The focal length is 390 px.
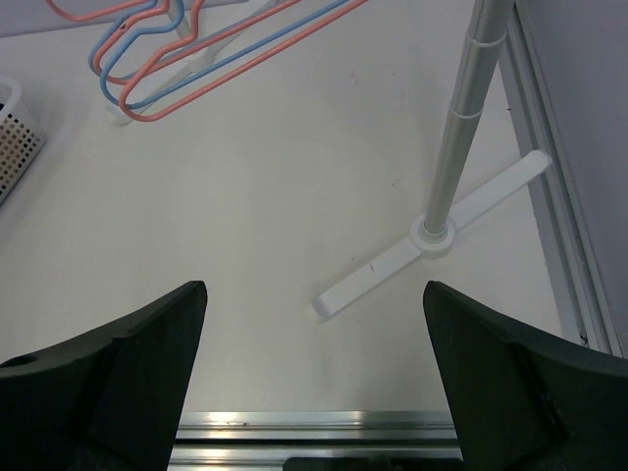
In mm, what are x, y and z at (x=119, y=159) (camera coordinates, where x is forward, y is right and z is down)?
(626, -326, -132)

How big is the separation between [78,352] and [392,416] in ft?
1.398

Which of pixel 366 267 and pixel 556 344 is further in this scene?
pixel 366 267

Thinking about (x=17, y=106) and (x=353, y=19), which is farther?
(x=353, y=19)

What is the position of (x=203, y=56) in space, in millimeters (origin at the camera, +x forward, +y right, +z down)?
(649, -194, -312)

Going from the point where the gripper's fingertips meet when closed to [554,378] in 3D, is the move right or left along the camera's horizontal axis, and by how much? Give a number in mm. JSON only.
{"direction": "right", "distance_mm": 44}

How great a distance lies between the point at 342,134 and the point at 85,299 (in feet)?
1.464

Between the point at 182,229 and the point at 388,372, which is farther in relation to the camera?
the point at 182,229

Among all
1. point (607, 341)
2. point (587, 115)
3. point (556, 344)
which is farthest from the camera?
point (587, 115)

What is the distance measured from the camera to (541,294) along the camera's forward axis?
467 millimetres

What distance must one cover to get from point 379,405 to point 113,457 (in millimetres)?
409

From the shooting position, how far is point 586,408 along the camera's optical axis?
0.198ft

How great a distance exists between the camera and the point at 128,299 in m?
0.536

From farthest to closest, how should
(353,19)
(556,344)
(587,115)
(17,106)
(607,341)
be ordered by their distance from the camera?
(353,19) > (17,106) > (587,115) > (607,341) > (556,344)

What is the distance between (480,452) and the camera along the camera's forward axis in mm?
99

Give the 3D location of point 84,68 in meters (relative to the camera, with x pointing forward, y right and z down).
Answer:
(0.716, -0.439, -0.323)

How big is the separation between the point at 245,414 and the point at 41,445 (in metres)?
0.439

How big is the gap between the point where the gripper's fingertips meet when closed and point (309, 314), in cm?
35.4

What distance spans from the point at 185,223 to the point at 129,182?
0.432 ft

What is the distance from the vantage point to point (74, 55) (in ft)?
2.403

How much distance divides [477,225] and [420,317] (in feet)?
0.479

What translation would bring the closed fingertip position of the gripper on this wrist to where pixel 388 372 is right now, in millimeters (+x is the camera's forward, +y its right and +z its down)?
(309, 86, 139)

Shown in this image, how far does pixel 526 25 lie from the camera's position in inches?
24.62

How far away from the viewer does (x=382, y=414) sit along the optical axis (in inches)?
17.47

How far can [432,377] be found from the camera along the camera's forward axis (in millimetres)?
450

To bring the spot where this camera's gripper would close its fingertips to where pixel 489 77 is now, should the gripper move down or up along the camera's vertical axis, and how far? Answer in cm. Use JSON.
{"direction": "up", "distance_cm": 12.1}

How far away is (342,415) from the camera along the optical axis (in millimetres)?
449
